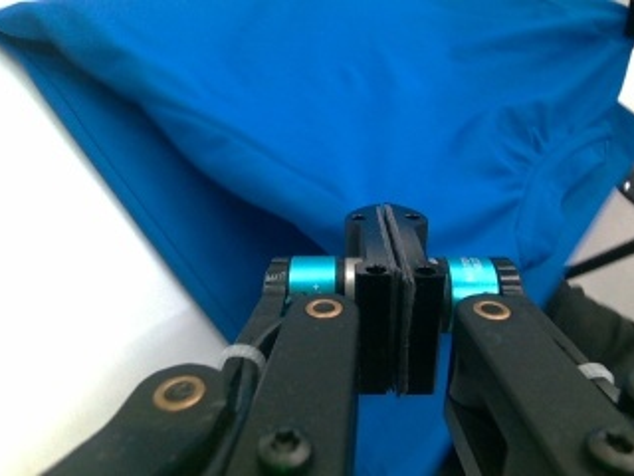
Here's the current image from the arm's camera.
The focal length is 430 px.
Where along the depth axis is the spot at column 462, row 403, counting from the camera? (in centimeters)
roughly 7.6 centimeters
I want to know how far the spot at column 397, row 44 is from the camera. (in centimeters)
roughly 25.4 centimeters
How far from the camera would you say the spot at column 514, row 129 is? (in centimeters)
roughly 25.0 centimeters
Give an estimate of the distance between the spot at column 397, row 44 and the spot at column 183, row 42. (in centimeters)
roughly 12.6 centimeters
